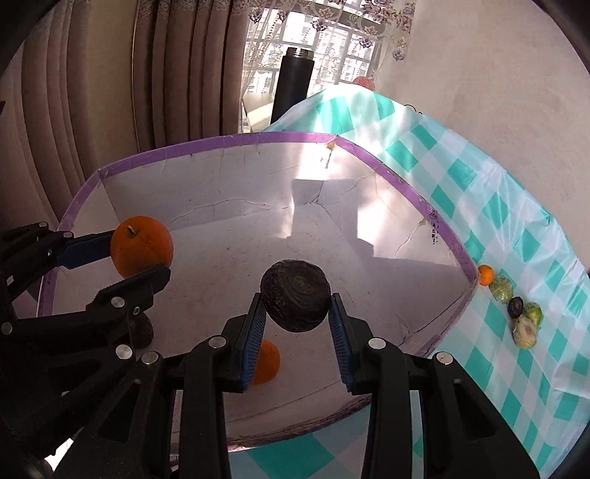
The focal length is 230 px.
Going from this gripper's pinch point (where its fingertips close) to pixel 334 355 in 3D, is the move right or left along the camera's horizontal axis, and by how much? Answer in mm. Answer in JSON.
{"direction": "right", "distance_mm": 35}

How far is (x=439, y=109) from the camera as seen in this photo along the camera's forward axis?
648 mm

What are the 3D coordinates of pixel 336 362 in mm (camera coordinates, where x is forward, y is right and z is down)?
(198, 38, 115)

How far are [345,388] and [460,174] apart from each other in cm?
46.3

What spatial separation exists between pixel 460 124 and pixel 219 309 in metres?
1.031

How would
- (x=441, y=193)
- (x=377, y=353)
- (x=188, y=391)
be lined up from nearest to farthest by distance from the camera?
(x=188, y=391) < (x=377, y=353) < (x=441, y=193)

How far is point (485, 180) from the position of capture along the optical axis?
1.132 feet

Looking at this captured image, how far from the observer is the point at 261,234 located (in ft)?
0.963

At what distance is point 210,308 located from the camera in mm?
216

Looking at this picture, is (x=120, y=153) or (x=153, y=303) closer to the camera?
(x=153, y=303)

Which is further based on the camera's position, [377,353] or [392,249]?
[392,249]

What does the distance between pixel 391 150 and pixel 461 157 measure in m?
0.192

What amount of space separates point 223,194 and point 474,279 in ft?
0.956

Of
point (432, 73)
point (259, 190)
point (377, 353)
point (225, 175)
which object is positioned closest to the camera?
point (377, 353)

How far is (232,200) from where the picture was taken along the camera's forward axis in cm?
29.1

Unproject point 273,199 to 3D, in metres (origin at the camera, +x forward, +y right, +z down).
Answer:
(0.317, -0.034, -0.064)

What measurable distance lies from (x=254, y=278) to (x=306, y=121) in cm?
21.7

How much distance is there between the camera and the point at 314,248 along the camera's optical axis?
29.1 cm

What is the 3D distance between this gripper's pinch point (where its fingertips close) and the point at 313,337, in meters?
0.103

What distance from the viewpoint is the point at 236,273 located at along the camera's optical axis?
0.818 feet

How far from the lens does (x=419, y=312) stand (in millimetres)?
213

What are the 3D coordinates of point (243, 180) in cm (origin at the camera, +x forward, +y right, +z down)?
(27.6, -6.9, -8.2)

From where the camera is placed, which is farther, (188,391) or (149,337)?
(149,337)

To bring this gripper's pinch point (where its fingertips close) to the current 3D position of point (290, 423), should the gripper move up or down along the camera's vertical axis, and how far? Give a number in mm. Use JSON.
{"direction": "down", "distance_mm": 120}

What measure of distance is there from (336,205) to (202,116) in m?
0.581

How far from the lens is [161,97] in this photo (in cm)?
50.6

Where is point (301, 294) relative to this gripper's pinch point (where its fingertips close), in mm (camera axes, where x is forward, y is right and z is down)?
(-17, 1, -11)
